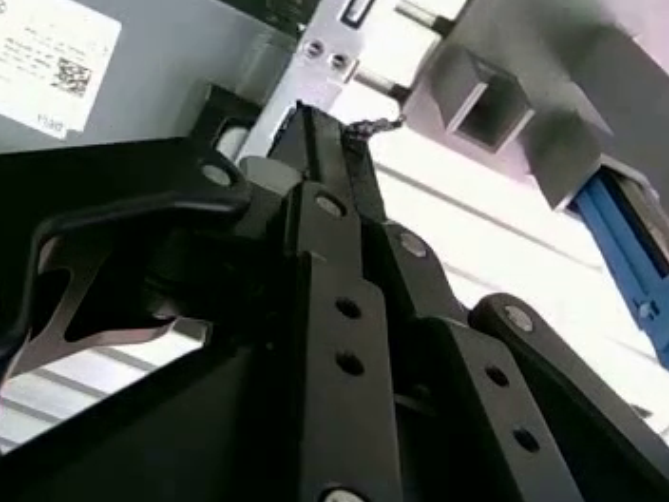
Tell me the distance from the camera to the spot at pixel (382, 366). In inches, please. About 3.5 inches from the camera.
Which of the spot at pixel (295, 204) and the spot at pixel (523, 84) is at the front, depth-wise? The closer one is the spot at pixel (295, 204).
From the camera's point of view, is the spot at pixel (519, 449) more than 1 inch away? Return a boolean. true
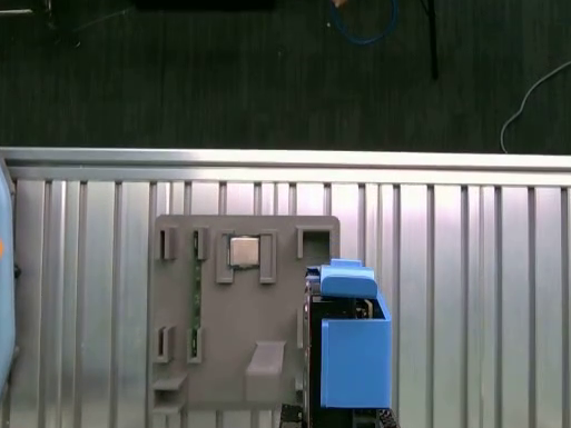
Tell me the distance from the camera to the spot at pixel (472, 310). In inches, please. About 19.1 inches from the camera.
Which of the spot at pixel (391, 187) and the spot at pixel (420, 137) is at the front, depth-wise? The closer one is the spot at pixel (391, 187).
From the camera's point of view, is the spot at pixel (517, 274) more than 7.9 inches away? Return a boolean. true
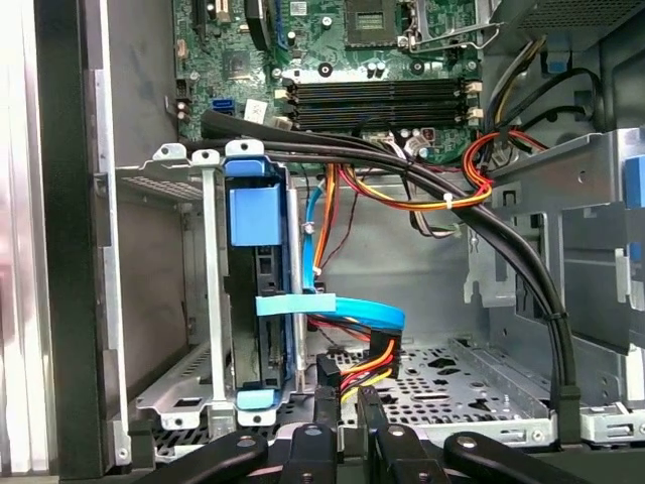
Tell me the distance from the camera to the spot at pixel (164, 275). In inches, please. About 11.4 inches from the camera.
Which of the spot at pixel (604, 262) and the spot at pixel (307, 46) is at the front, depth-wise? The closer one is the spot at pixel (604, 262).
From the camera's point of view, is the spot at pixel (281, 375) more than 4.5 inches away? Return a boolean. true
